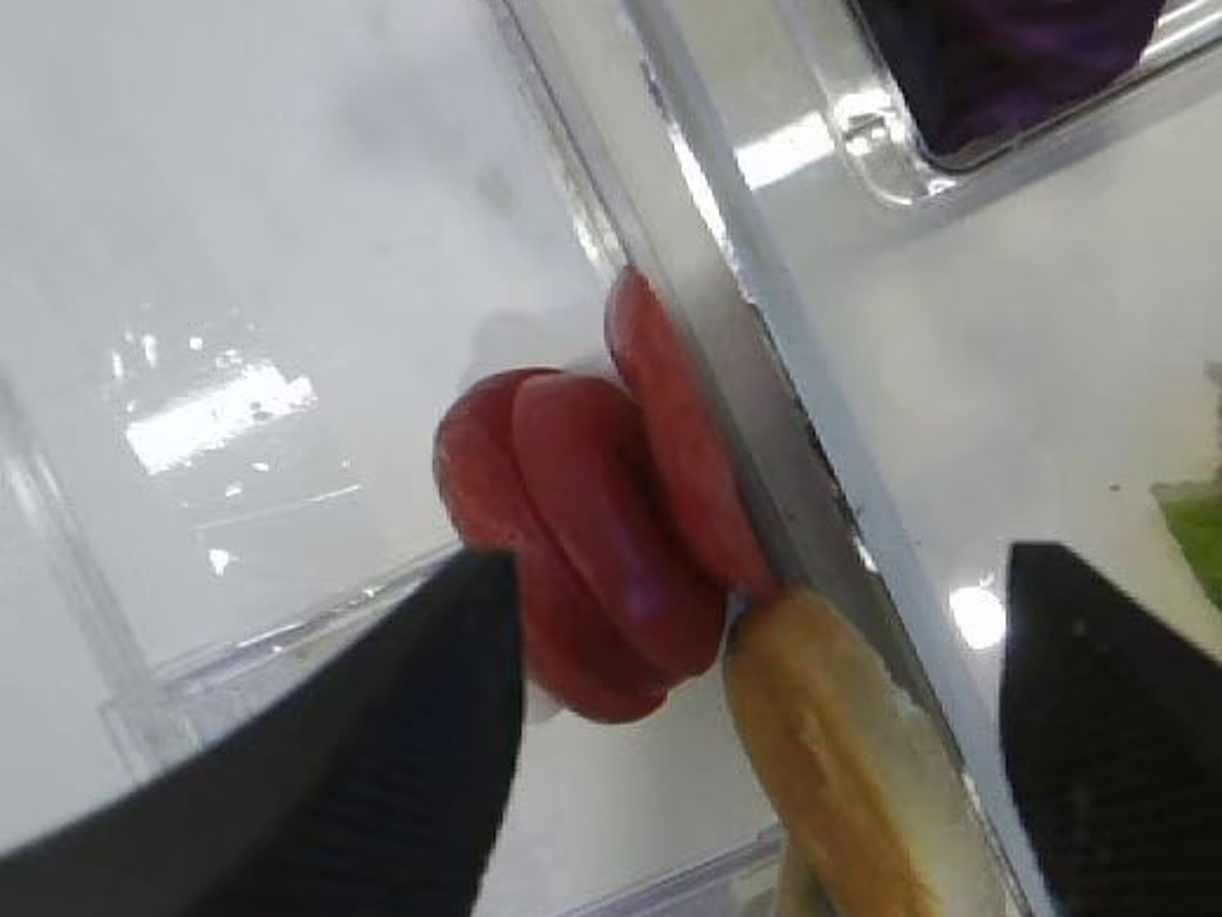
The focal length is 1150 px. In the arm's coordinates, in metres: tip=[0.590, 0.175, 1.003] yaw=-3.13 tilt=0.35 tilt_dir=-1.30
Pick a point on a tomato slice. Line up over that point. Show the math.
Tomato slice: pixel (581, 440)
Going straight down, the gripper lands at: (815, 449)
Gap right in the image ≈ -0.046 m
Gap up in the image ≈ 0.009 m
Image right, in the arm's axes = (cos(yaw), sin(yaw)) = (cos(-3.13), sin(-3.13)) = (-1.000, -0.012)
Image up, in the arm's axes = (-sin(yaw), cos(yaw)) = (0.012, -1.000)
Move = gap right × image right + gap up × image up = -0.046 × (-1.000, -0.012) + 0.009 × (0.012, -1.000) = (0.046, -0.008) m
New position = tip + move = (0.590, 0.175) + (0.046, -0.008) = (0.636, 0.167) m
Length of the move = √(0.046² + (-0.008)²) = 0.047 m
Lined up to begin with (within 0.02 m)? 0.047 ≥ 0.02, so no
